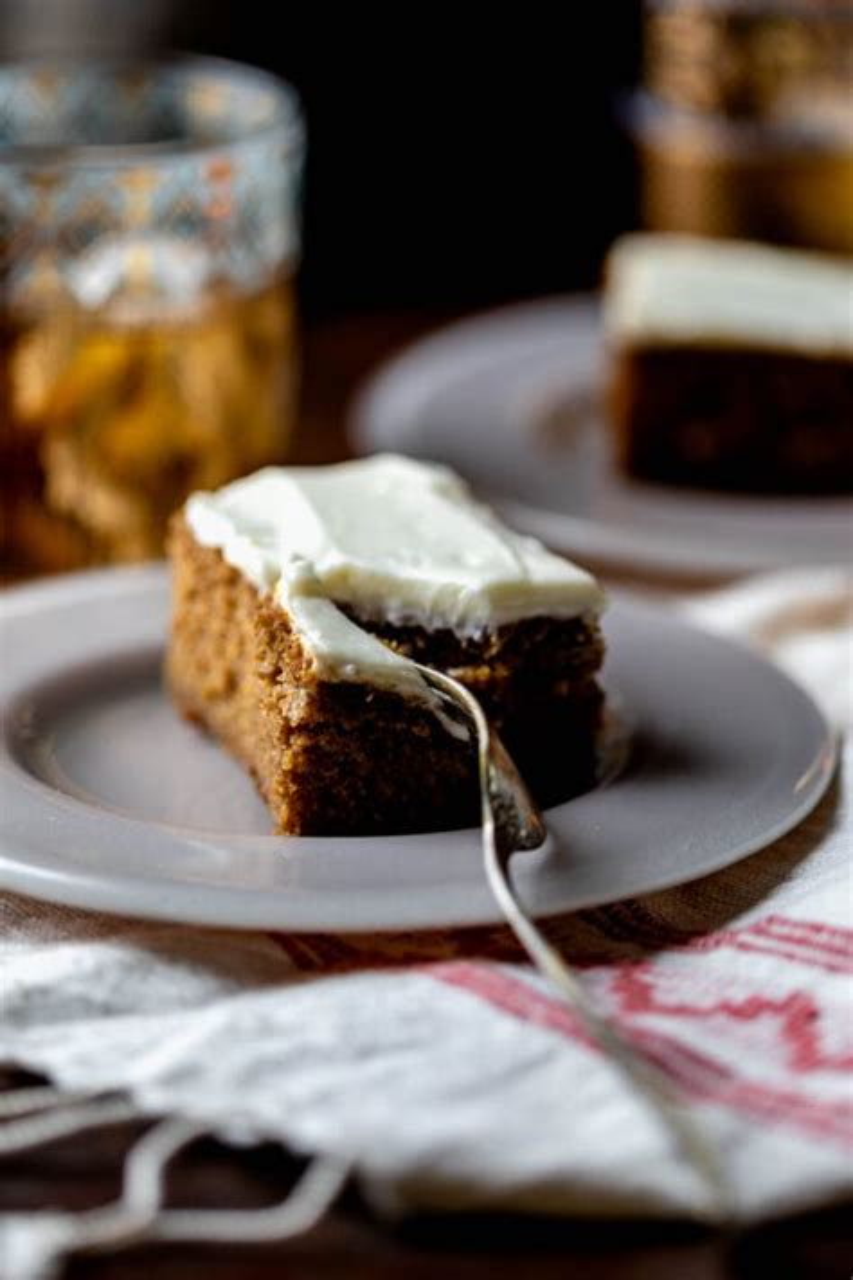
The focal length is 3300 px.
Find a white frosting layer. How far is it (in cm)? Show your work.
Position in the image: (384, 557)
Endpoints: (186, 517), (600, 600)
Size in pixels = √((600 - 186)² + (600 - 517)²) = 422 px
Real size ≈ 8.2 cm
Distance from the camera = focal length · real size / size in pixels = 3300 · 8.2 / 422 = 64.1 cm
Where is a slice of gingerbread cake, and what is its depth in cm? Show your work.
Position in the image: (355, 632)
Endpoints: (175, 575), (600, 719)
Size in pixels = √((600 - 175)² + (719 - 575)²) = 449 px
Real size ≈ 8.6 cm
Distance from the camera = focal length · real size / size in pixels = 3300 · 8.6 / 449 = 63.2 cm
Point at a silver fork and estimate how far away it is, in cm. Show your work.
Position in the image: (501, 847)
Endpoints: (420, 663), (717, 1219)
Size in pixels = √((717 - 420)² + (1219 - 663)²) = 630 px
Real size ≈ 10.9 cm
Distance from the camera = focal length · real size / size in pixels = 3300 · 10.9 / 630 = 57.1 cm
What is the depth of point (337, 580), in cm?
62.3
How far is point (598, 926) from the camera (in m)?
0.594
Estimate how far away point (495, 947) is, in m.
0.585
